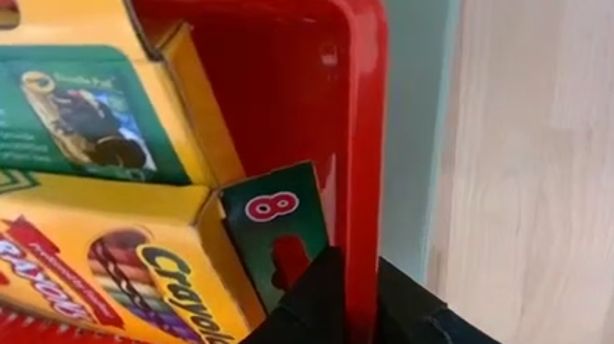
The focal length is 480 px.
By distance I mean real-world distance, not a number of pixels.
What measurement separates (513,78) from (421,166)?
0.069m

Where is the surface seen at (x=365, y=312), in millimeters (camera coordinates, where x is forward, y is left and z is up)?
(79, -10, -24)

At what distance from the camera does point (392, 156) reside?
0.290 metres

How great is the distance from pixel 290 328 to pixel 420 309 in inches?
0.84

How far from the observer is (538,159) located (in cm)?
26.5

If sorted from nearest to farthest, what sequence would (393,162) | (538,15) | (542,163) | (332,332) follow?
1. (332,332)
2. (538,15)
3. (542,163)
4. (393,162)

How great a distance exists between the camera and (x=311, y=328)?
2.62 inches

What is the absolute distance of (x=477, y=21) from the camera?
9.93 inches

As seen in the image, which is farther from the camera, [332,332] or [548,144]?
[548,144]

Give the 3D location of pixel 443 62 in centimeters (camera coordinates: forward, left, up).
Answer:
(26.4, -7.5, 6.0)

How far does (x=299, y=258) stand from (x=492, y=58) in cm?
18.3

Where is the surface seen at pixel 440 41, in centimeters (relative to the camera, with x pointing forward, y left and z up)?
(26.1, -7.2, 7.0)

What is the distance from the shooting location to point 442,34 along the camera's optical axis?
25.9cm

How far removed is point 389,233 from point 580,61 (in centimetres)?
14.3

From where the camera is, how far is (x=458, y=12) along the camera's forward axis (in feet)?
0.833

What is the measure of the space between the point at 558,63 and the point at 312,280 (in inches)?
8.65

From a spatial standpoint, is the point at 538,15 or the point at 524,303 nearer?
the point at 538,15

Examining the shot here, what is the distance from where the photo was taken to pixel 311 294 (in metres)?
0.079

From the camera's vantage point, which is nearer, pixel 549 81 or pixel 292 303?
pixel 292 303

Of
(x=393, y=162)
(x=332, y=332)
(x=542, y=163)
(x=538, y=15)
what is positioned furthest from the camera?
(x=393, y=162)

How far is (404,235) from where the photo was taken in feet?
1.000

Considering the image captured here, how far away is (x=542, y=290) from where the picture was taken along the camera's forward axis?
28.8 cm

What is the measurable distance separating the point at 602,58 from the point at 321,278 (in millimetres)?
225
